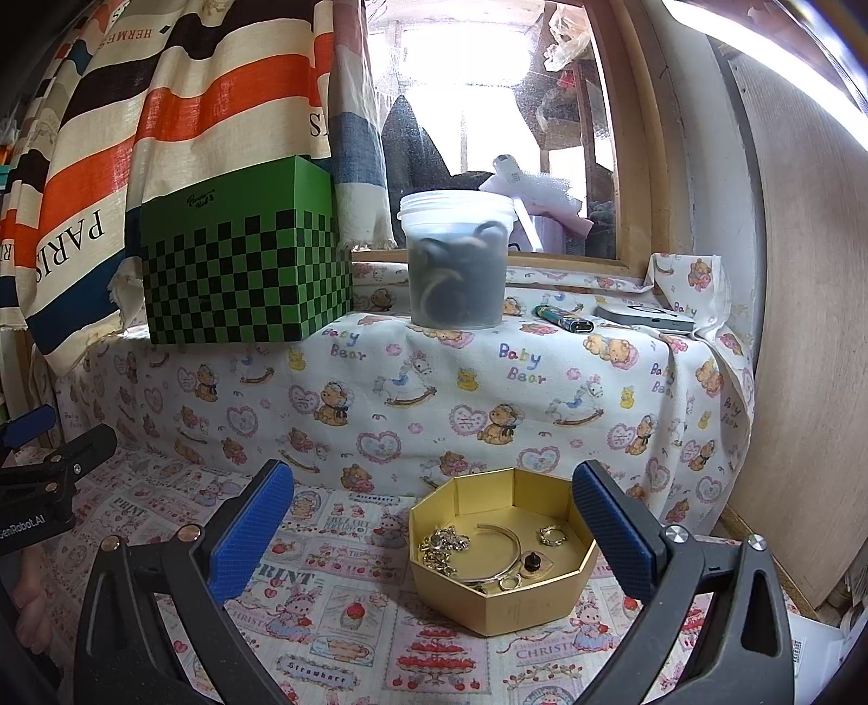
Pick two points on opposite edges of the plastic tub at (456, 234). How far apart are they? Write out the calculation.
Real span ≈ 7.7 cm
Edges: (408, 260), (506, 260)
Span in pixels = 506 − 408 = 98 px
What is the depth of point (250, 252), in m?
0.201
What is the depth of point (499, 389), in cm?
24.1
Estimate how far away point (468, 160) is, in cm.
136.5
